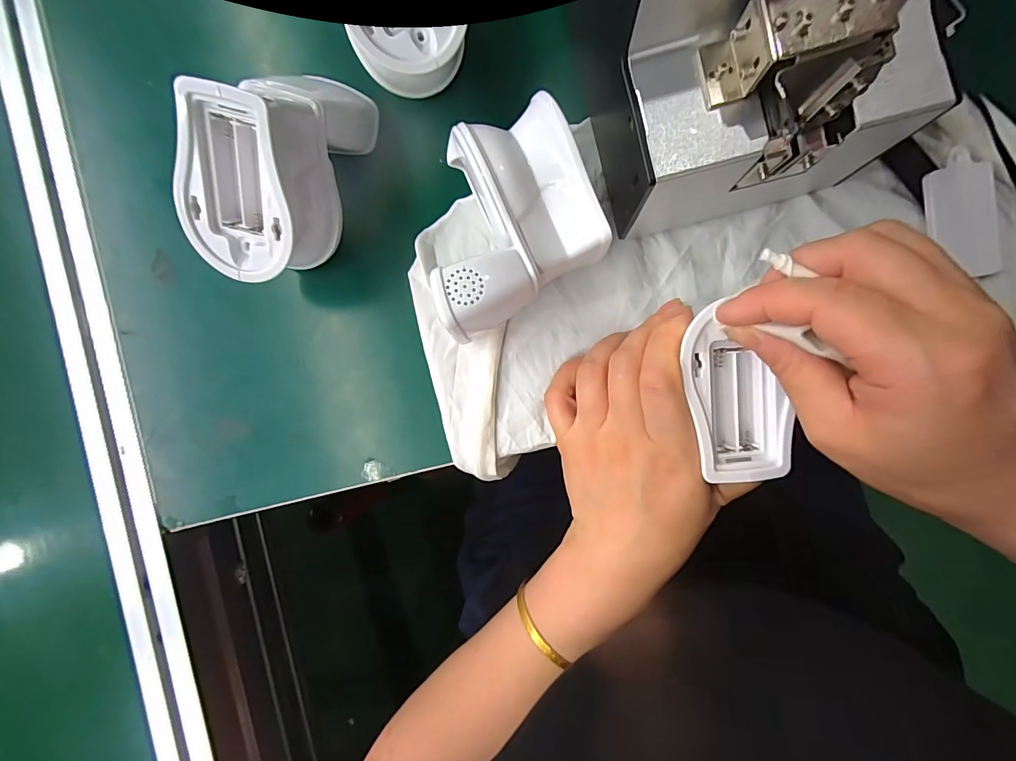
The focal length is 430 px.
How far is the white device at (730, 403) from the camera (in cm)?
21.4
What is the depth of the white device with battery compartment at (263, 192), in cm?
23.9
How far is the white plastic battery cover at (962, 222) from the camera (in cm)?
23.4
